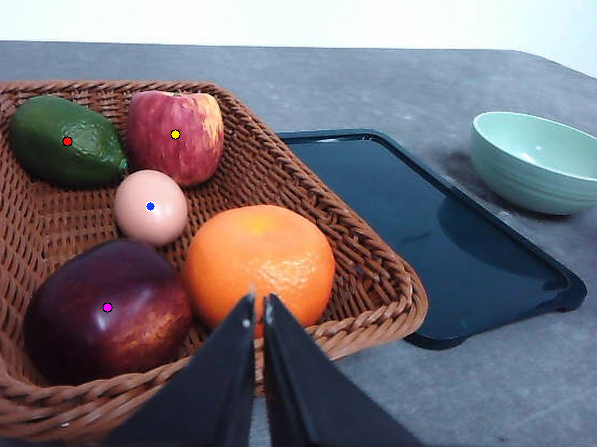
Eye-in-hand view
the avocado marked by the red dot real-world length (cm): 8.2
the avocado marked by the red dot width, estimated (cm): 5.8
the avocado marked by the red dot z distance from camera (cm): 32.7
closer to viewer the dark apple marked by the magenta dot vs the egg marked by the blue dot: dark apple
